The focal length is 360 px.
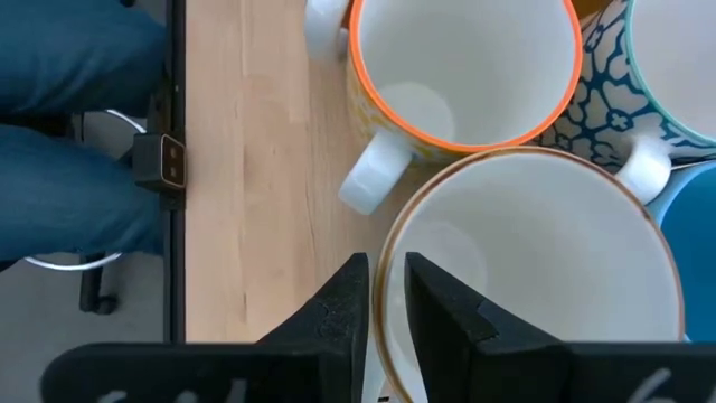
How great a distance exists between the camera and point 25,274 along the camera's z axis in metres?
0.972

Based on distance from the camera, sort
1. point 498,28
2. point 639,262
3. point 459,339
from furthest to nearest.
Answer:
point 498,28, point 639,262, point 459,339

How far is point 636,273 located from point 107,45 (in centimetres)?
52.8

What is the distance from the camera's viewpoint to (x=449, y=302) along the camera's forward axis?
0.073m

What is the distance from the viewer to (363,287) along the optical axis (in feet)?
0.269

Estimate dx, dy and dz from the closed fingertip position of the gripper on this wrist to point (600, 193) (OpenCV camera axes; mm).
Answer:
(66, -22, 4)

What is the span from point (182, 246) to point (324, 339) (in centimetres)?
32.6

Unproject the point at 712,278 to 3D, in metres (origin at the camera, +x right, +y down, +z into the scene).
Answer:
(0.172, 0.036, 0.173)

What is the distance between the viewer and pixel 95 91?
437 mm

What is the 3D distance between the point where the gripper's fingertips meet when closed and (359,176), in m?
0.037

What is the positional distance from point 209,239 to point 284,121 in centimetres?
13.7

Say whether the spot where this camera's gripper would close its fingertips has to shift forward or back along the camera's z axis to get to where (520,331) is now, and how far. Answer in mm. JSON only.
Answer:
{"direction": "back", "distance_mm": 48}

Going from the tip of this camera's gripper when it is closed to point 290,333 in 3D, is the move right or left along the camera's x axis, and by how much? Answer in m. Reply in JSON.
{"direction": "left", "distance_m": 0.022}

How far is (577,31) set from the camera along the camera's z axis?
0.129 meters

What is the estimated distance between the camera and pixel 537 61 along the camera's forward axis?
0.462ft

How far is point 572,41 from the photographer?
130 mm

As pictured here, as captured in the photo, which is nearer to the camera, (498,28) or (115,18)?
(498,28)

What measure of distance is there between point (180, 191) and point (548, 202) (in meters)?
0.313

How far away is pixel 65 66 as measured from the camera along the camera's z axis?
41.2 centimetres

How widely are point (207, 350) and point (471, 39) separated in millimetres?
164

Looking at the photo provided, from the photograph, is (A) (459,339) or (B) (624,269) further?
(B) (624,269)

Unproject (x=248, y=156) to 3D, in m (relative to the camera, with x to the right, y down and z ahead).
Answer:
(-0.106, -0.047, 0.362)

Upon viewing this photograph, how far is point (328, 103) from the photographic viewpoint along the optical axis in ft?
1.238

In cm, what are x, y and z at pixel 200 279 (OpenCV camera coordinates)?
(-14.5, 7.1, 34.0)

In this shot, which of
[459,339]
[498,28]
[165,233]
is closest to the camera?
[459,339]

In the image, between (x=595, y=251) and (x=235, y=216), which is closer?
(x=595, y=251)

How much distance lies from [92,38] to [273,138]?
0.853 ft
